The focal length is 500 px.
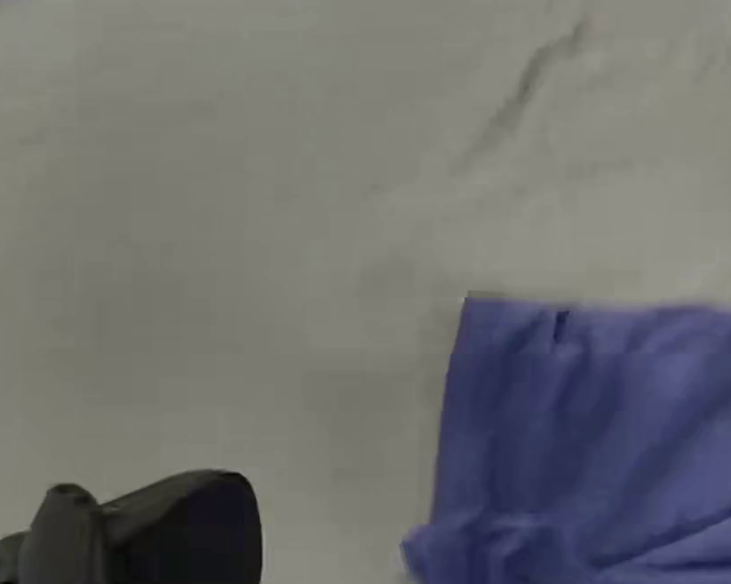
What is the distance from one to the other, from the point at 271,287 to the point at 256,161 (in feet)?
0.344

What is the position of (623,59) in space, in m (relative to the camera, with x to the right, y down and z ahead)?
(0.225, -0.215, 0.382)

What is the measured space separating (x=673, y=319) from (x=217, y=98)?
37.3 centimetres

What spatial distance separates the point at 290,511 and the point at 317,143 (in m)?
0.236

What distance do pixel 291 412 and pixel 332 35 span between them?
340mm

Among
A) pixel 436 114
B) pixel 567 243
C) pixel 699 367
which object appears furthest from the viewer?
pixel 436 114

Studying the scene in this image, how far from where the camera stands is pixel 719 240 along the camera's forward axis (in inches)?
10.48

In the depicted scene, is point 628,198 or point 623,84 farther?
point 623,84

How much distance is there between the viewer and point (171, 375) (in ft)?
0.876

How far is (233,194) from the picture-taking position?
1.081 ft

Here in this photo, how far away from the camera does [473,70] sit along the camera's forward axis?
380 mm

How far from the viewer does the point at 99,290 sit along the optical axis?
301 millimetres

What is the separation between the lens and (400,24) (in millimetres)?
430

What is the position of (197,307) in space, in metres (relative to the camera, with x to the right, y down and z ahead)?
(-0.097, 0.010, 0.287)

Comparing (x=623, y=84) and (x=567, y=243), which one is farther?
(x=623, y=84)

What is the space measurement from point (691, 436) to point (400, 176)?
0.768 feet

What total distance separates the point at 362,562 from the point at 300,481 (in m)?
0.047

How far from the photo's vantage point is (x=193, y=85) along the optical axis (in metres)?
0.406

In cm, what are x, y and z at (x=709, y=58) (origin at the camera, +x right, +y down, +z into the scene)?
(33.1, -23.7, 38.1)

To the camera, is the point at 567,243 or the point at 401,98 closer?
the point at 567,243

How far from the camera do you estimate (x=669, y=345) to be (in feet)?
0.771

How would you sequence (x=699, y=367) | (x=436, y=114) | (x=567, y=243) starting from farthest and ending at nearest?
(x=436, y=114)
(x=567, y=243)
(x=699, y=367)

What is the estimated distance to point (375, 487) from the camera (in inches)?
8.86
